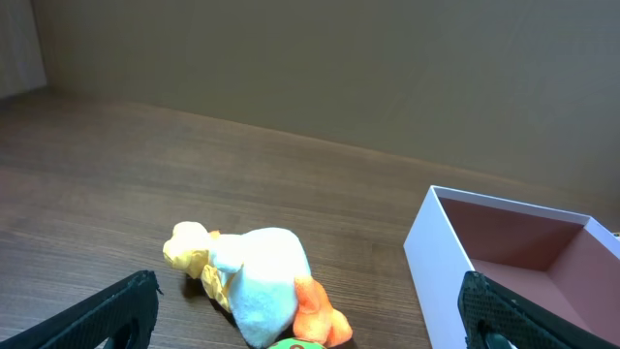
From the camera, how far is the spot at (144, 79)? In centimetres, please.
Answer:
60.2 cm
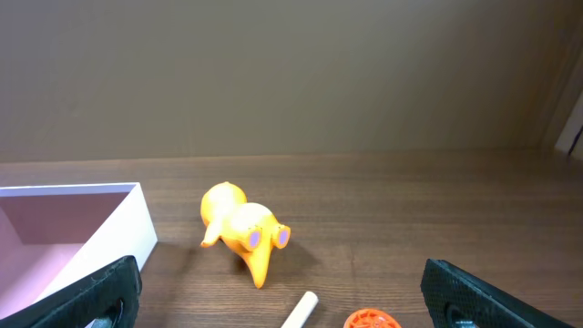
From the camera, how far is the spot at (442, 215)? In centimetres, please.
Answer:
43.0 cm
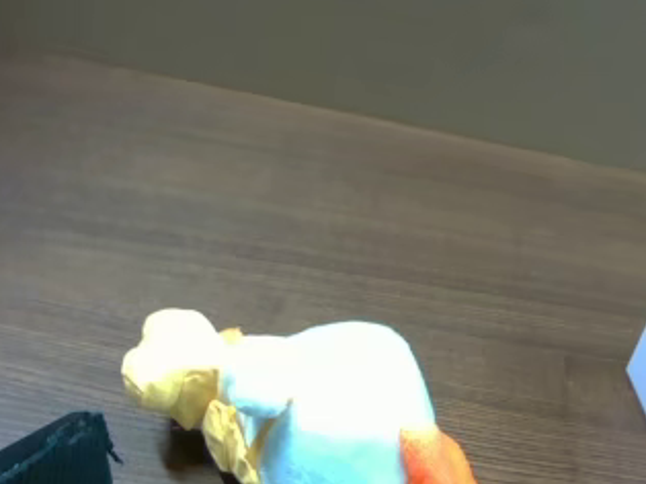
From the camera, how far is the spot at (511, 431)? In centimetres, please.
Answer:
32.5 cm
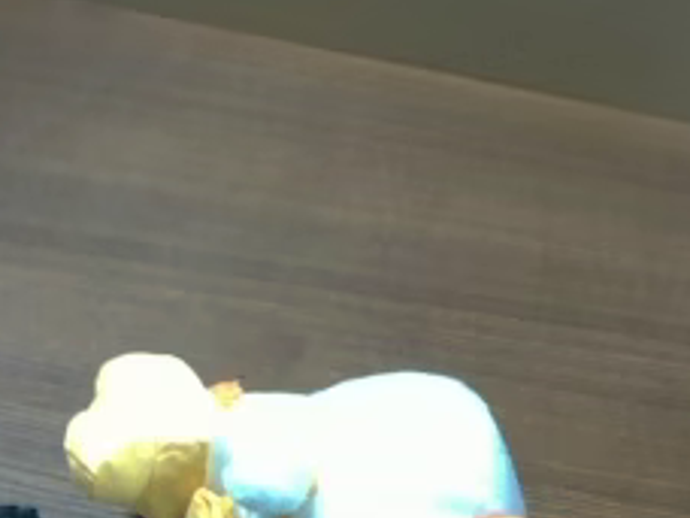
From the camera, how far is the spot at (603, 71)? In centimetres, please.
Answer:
59.7 cm
